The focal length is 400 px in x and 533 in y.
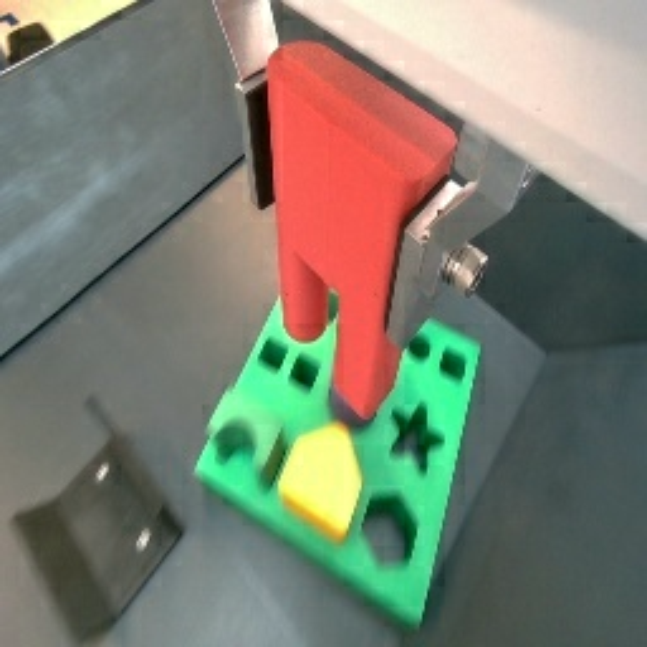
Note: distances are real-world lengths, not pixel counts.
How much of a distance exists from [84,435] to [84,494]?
0.181 feet

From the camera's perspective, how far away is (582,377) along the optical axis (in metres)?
0.435

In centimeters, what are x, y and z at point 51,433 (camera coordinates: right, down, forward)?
(-30.2, 9.4, 44.6)

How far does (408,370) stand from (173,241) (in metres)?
0.362

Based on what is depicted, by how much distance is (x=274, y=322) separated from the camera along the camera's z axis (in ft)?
1.491

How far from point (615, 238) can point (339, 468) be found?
0.342 meters

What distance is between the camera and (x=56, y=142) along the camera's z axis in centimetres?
51.0

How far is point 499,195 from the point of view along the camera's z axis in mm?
89

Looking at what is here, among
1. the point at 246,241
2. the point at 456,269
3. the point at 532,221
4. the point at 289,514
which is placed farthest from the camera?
the point at 246,241

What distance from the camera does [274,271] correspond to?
0.549 meters

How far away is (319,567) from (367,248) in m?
0.336

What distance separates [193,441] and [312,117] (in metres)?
0.385

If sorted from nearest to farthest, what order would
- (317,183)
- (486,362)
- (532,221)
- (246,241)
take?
1. (317,183)
2. (532,221)
3. (486,362)
4. (246,241)

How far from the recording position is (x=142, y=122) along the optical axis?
56.3cm

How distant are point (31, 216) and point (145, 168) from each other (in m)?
0.150

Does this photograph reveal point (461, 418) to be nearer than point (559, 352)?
Yes

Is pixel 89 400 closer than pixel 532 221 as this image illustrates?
Yes

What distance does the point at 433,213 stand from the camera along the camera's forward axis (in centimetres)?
10.6

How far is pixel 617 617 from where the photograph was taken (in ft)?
0.910

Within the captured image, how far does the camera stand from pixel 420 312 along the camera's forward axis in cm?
12.1

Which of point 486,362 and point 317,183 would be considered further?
point 486,362

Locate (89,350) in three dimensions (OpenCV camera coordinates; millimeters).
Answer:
(-285, 25, 493)

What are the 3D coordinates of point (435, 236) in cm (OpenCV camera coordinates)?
(3.1, -1.7, 10.2)
